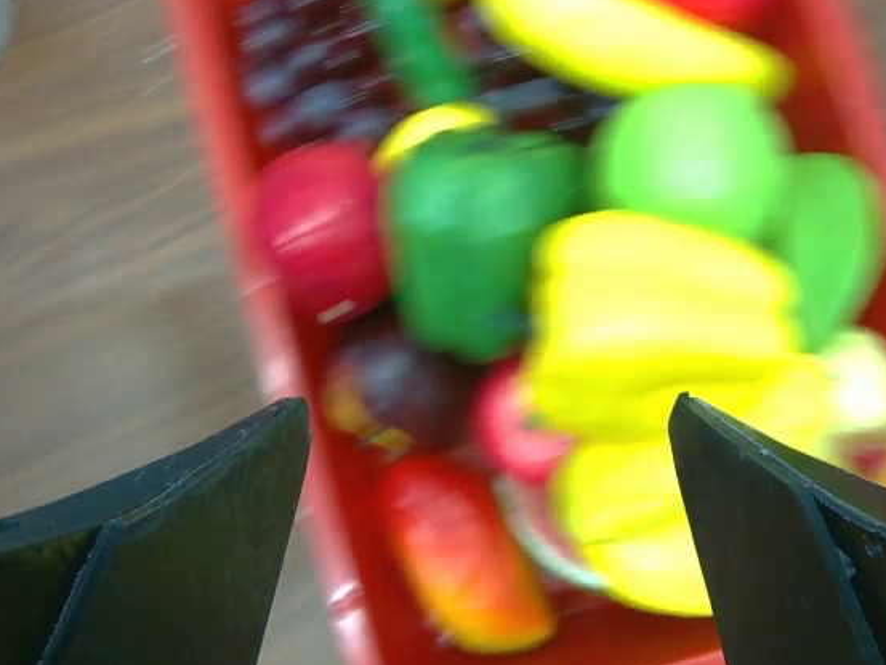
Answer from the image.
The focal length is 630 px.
What advance is still needed to bring the fingertips level with the green pepper @ (475, 194)? [m]
To be level with the green pepper @ (475, 194), the gripper must still advance 0.101 m.
Distance, please: fingertips to the yellow pepper @ (652, 310). [m]
The distance separating the yellow pepper @ (652, 310) from the fingertips is 0.073 m.
Should the end effector go left or right so it's aligned with the red fruit @ (314, 215)?
For alignment with the red fruit @ (314, 215), the direction of travel is left.
Along the line the hand is pointing, how far ahead of the fingertips does the green apple @ (696, 154) lie? [m]
Moving straight along its axis, the tool tip reaches the level of the green apple @ (696, 154) after 0.120 m.
